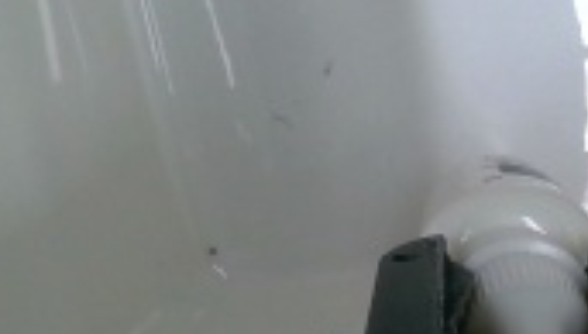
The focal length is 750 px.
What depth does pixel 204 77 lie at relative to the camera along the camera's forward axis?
0.198 metres

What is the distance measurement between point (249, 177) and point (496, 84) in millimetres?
68

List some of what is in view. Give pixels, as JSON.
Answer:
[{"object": "small tube", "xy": [514, 277]}]

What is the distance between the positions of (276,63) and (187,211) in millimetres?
44

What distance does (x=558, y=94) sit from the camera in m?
0.185

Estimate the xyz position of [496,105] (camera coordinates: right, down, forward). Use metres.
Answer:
(0.052, -0.016, 0.187)

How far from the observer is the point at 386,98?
192mm

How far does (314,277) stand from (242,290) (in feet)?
0.063

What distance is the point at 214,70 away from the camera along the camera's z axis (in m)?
0.198

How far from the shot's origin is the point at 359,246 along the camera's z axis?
0.197 m

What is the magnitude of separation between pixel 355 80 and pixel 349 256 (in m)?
0.045

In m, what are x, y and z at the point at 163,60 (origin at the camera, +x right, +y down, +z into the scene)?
(-0.030, -0.025, 0.199)

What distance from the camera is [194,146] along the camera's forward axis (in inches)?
7.90

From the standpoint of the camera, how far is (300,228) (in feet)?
0.652

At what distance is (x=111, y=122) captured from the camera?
0.199m
